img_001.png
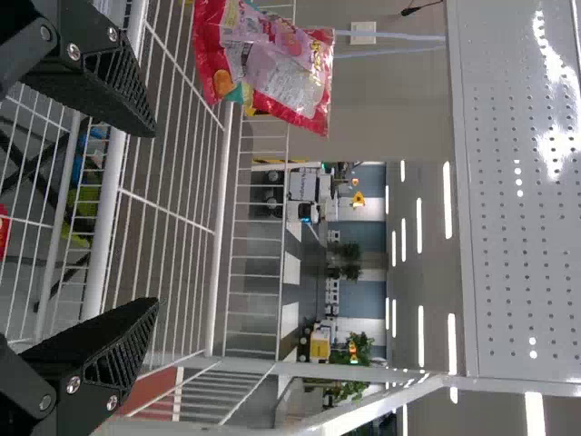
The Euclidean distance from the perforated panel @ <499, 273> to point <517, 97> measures twenty-six centimetres.
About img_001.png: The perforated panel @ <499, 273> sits forty-seven centimetres from the camera.
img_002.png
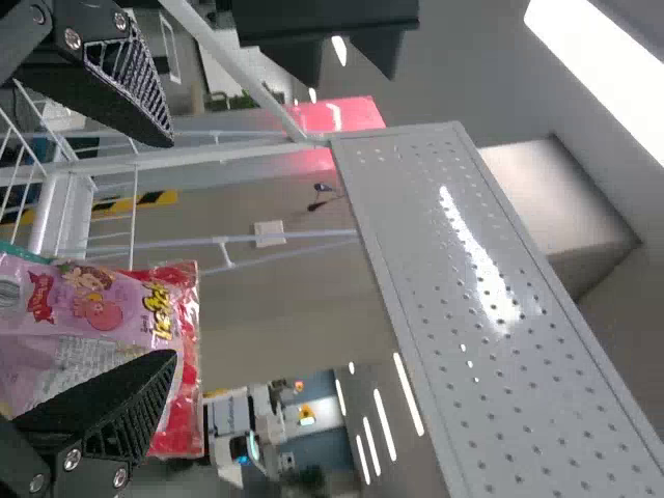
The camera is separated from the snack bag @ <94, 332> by twenty-eight centimetres.
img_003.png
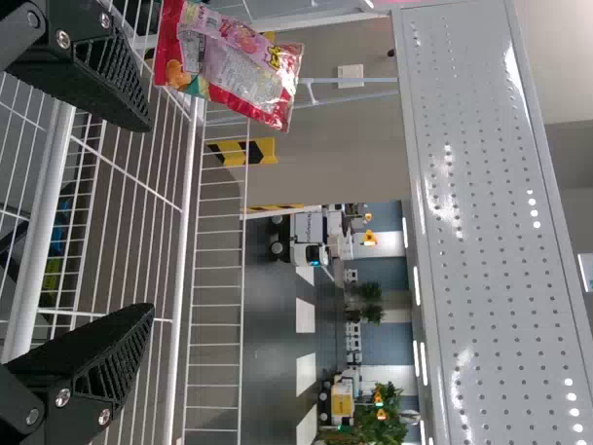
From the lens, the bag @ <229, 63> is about fifty-five centimetres away.
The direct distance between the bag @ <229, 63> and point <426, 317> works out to forty-five centimetres.
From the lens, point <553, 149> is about one hundred seventy-three centimetres away.
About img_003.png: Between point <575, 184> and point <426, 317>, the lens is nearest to point <426, 317>.
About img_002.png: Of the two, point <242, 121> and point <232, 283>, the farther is point <242, 121>.
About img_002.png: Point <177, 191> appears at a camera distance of one hundred eighty-three centimetres.
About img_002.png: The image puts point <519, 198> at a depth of one hundred eighty-four centimetres.
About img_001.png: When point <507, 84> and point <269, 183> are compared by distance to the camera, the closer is point <507, 84>.
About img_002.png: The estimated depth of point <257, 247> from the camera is one hundred sixty-seven centimetres.
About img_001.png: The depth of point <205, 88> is forty-five centimetres.
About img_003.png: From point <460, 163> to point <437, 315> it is twenty-two centimetres.
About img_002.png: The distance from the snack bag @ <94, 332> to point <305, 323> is one hundred thirty-seven centimetres.
